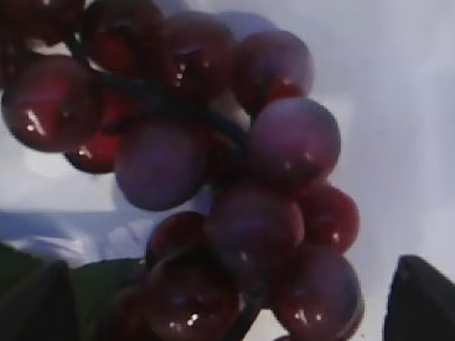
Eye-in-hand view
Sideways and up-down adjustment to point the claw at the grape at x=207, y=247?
left by 0.004 meters / up by 0.008 meters
